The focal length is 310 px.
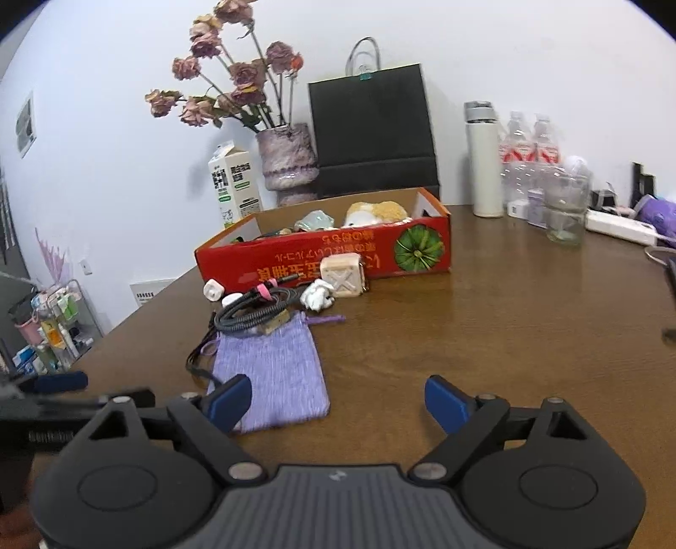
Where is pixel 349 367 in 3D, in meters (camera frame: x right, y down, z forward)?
(0.008, 0.050, 0.242)

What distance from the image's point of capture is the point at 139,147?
0.830m

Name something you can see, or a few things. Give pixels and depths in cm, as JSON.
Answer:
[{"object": "red cardboard box", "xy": [295, 255], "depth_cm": 36.8}, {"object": "tabletop", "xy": [486, 346], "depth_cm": 23.2}, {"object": "cross", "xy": [342, 277], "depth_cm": 33.8}]

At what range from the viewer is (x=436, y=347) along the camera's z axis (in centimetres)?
24.5

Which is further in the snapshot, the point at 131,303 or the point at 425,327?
the point at 131,303

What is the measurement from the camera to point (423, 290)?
0.332m

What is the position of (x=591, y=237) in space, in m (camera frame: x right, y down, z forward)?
(0.429, -0.113, 0.398)

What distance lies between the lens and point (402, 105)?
520mm

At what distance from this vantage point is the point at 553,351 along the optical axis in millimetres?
206

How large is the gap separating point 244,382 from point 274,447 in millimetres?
85

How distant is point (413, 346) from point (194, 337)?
9.31 inches

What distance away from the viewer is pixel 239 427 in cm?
19.7

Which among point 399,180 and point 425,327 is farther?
point 399,180

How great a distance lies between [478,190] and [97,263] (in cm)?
156.2

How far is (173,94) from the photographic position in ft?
1.763

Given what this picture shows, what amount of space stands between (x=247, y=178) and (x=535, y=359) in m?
0.634

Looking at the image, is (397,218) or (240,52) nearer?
(397,218)

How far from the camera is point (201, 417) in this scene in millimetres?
75
